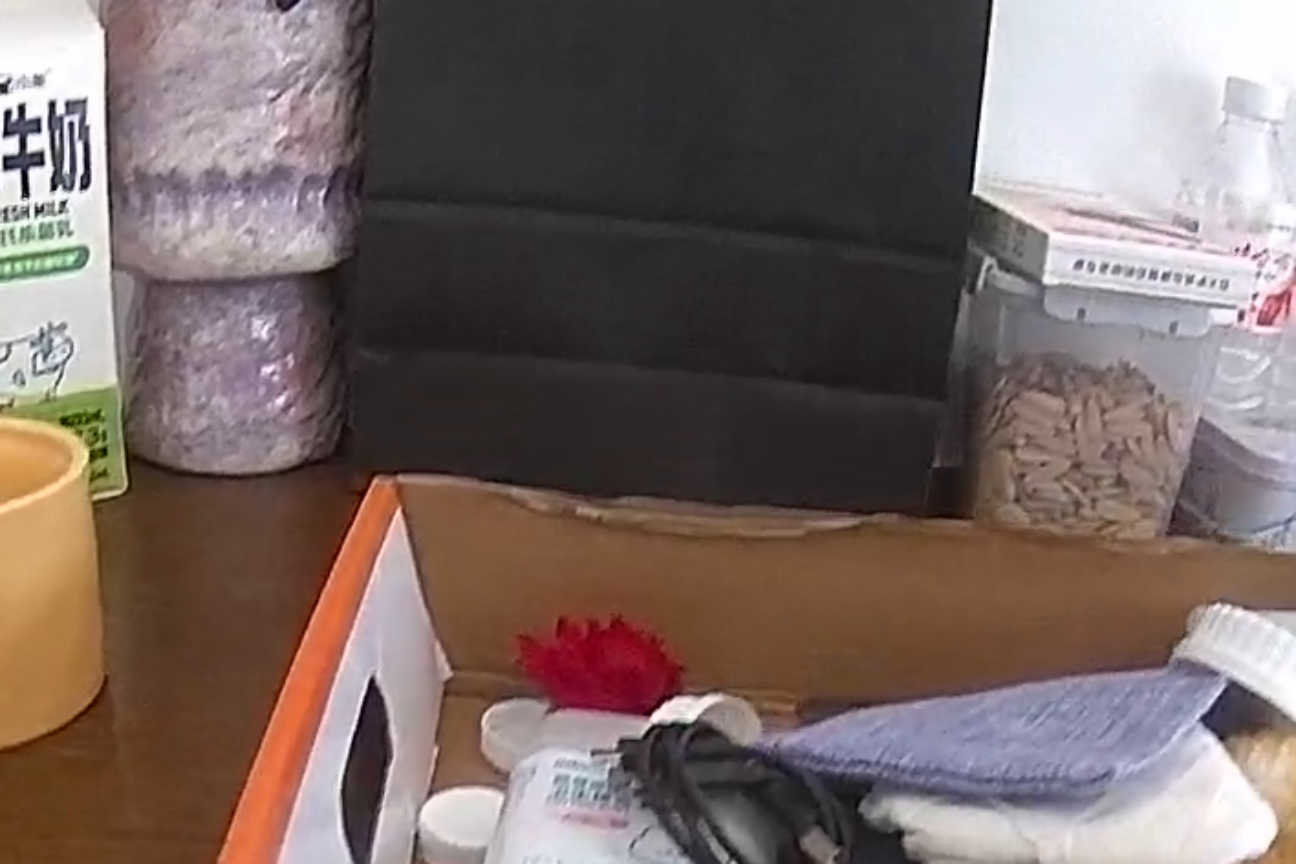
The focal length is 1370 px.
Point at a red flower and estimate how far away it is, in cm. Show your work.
Pixel: (599, 663)
Edges: (517, 656), (681, 670)
Size in pixels = √((681 − 517)² + (670 − 656)²) = 165 px
True size ≈ 4.7 cm
Distance = focal length × true size / size in pixels = 1370 × 4.7 / 165 = 39.0 cm
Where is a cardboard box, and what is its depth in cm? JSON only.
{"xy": [773, 606], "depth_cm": 42.2}
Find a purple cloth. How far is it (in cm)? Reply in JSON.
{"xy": [1057, 755], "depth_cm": 28.1}
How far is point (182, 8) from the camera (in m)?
0.500
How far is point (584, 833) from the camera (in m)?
0.292
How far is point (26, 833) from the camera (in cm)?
34.9
